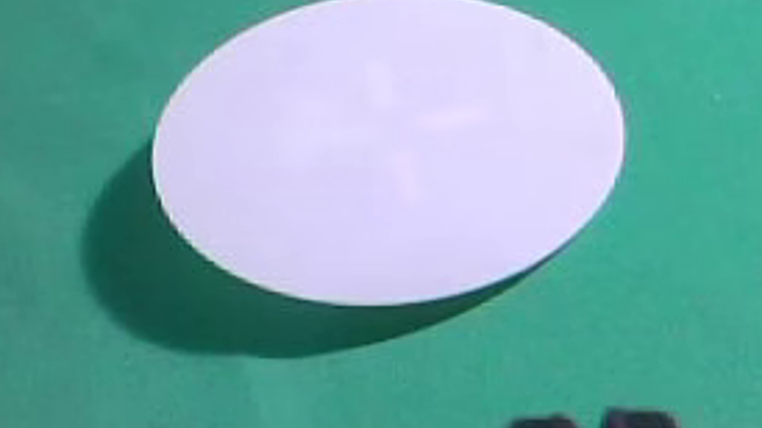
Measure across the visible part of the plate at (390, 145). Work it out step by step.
Real size ≈ 11.9 cm
Opposite edges: (151, 148), (624, 148)
Apparent size = 624 − 151 = 473 px
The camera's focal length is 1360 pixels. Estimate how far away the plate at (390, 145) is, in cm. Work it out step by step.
Depth = focal length × real size ÷ apparent size = 1360 × 11.9 ÷ 473 = 34.2 cm
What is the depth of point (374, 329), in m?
0.310
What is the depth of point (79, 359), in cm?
31.4
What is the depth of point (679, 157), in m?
0.341
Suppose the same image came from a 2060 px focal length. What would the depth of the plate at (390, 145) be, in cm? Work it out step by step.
Depth = focal length × real size ÷ apparent size = 2060 × 11.9 ÷ 473 = 51.8 cm
